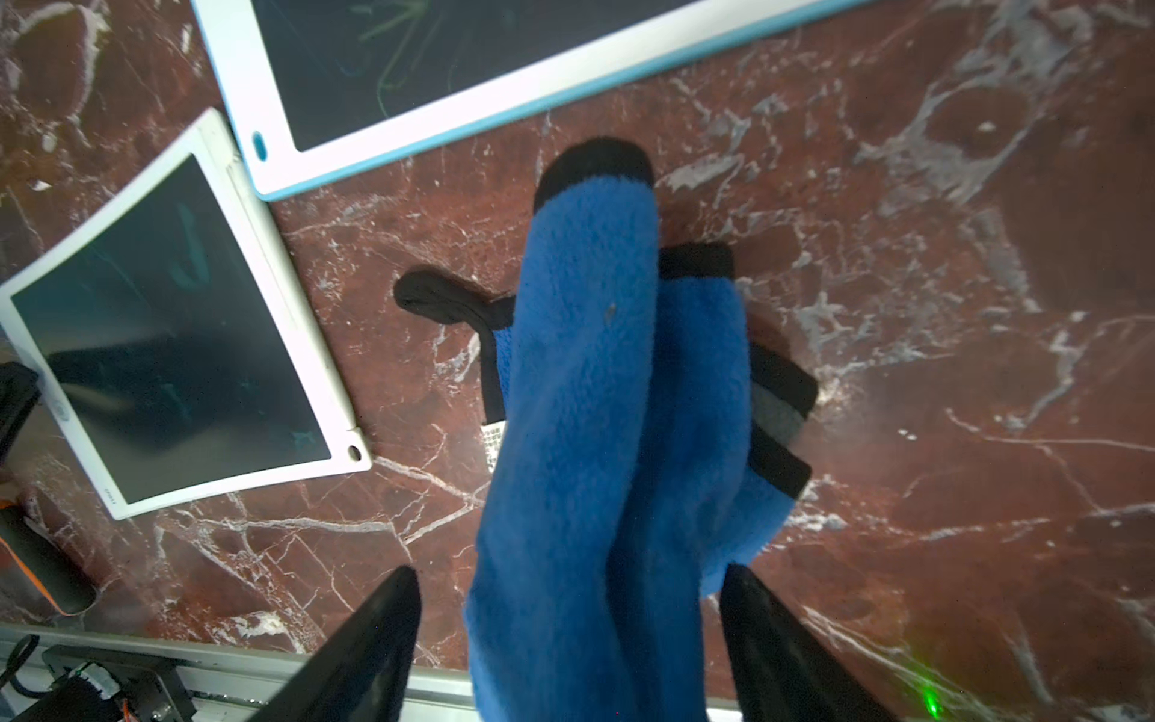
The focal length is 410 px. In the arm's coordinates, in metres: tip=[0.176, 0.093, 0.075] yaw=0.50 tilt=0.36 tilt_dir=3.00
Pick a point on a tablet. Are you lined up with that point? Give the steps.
Tablet: at (158, 319)
Spot straight below the gripper: (622, 448)
Gap right in the image ≈ -0.249 m
Gap up in the image ≈ 0.034 m
Image right, in the arm's axes = (cos(yaw), sin(yaw)) = (cos(0.50), sin(0.50)) = (0.878, 0.479)
Image up, in the arm's axes = (-sin(yaw), cos(yaw)) = (-0.479, 0.878)
Move = gap right × image right + gap up × image up = -0.249 × (0.878, 0.479) + 0.034 × (-0.479, 0.878) = (-0.235, -0.089) m
Goal = tip + move = (0.176, 0.093) + (-0.235, -0.089) = (-0.059, 0.004) m
Length of the move = √((-0.235)² + (-0.089)²) = 0.251 m
Lined up (within 0.02 m)? 0.251 ≥ 0.02, so no
